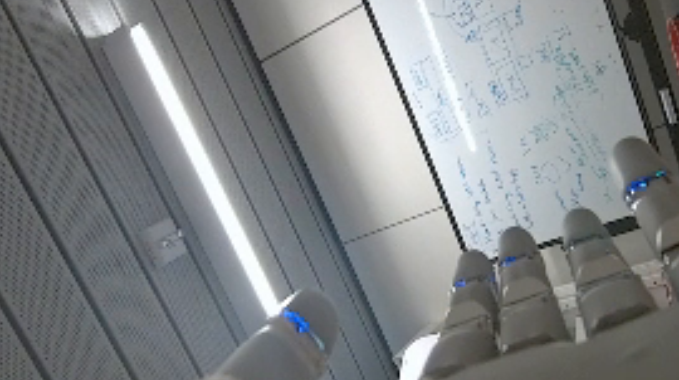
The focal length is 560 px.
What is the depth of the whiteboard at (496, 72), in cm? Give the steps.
True size ≈ 75.2 cm
Edge pixels: (409, 108), (612, 26)
Size in pixels = √((612 − 409)² + (108 − 26)²) = 219 px
Distance from the camera = focal length × true size / size in pixels = 560 × 75.2 / 219 = 192.3 cm
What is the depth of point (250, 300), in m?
1.940
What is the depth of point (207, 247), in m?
1.919
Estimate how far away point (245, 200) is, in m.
2.214
